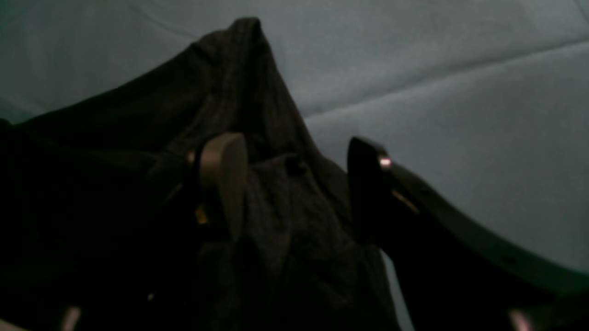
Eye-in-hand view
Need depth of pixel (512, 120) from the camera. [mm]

Roughly 174 mm from the viewpoint.

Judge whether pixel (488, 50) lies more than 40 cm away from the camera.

No.

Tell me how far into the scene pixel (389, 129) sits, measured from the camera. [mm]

182 mm from the camera.

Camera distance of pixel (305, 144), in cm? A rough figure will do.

It's 18 cm away.

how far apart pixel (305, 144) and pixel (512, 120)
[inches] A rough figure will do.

They're about 6 in apart.

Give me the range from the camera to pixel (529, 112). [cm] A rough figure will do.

About 17 cm.

